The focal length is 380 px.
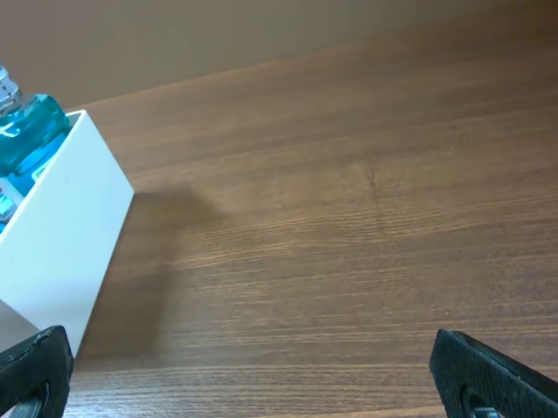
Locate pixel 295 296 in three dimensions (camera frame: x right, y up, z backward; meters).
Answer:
(0.012, -0.063, -0.272)

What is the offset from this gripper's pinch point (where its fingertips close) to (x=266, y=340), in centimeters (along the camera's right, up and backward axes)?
(-0.4, -5.4, -15.8)

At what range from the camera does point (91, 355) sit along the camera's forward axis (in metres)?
0.269

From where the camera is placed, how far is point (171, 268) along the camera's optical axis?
314 mm

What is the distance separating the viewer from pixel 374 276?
0.893 ft

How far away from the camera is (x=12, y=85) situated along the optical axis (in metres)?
0.259

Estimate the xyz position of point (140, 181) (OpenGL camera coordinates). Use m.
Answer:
(-0.156, 0.031, -0.417)

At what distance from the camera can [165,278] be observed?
0.308 m

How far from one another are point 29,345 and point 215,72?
1.875 feet

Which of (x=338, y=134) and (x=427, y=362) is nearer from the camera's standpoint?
(x=427, y=362)

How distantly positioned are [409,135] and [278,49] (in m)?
0.287

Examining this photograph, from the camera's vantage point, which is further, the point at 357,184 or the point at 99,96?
the point at 99,96

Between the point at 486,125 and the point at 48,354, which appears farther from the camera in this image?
the point at 486,125

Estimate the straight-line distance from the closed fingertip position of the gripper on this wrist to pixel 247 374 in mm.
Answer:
161

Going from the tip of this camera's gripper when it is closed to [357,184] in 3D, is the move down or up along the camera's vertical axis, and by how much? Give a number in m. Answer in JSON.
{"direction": "up", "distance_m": 0.057}

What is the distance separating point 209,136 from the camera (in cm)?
45.5

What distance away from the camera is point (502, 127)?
36.3 centimetres

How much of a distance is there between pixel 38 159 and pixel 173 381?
7.63 inches

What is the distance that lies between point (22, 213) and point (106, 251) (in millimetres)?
100

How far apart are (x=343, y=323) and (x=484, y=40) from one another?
1.436 ft

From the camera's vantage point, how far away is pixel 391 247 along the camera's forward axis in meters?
0.288

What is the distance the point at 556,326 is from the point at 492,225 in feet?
0.268

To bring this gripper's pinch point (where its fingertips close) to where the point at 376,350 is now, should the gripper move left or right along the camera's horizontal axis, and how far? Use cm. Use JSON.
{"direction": "right", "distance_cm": 6.4}

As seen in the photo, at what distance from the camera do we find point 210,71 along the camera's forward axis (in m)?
0.587

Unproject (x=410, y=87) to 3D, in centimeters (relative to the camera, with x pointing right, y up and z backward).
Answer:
(15.3, 14.1, -44.4)

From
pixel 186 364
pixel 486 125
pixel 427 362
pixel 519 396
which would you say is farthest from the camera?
pixel 486 125

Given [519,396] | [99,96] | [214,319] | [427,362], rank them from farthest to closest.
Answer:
[99,96], [214,319], [427,362], [519,396]
